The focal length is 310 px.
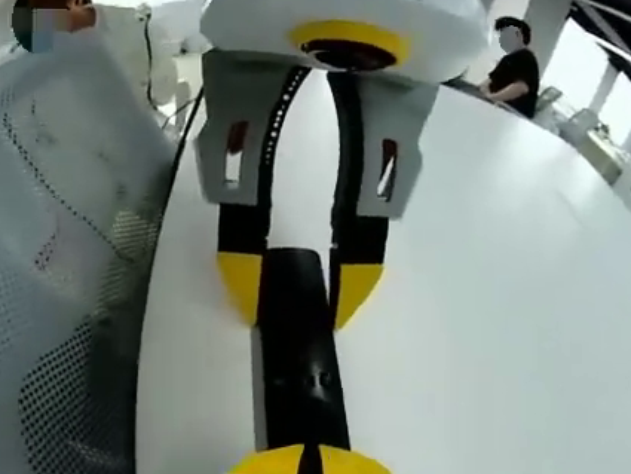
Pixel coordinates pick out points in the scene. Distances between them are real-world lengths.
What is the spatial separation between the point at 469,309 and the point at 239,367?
16.1 cm

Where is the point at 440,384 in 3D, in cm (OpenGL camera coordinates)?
(7.4, -8.3, -15.9)

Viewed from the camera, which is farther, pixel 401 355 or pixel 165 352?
pixel 401 355

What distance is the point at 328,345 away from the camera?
0.15 metres

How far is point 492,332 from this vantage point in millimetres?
191

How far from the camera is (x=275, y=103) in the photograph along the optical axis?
0.363 feet

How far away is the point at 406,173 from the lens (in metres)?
0.13

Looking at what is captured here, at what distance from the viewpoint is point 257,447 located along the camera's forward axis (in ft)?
0.39

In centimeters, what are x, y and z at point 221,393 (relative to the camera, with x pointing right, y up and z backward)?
(-4.6, -7.5, -13.5)

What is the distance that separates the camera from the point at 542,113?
176.6cm

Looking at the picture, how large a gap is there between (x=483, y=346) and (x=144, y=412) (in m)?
0.21

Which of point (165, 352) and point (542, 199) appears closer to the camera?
point (165, 352)

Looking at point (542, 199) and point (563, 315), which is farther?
point (542, 199)

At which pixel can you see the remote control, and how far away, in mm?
[305,390], 128 mm

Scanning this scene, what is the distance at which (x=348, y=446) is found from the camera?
0.382ft

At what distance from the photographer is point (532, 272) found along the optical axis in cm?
24.8

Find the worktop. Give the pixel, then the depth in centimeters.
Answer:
(542,343), 19.1 centimeters

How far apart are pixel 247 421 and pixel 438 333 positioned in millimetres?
128

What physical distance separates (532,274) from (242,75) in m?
0.29
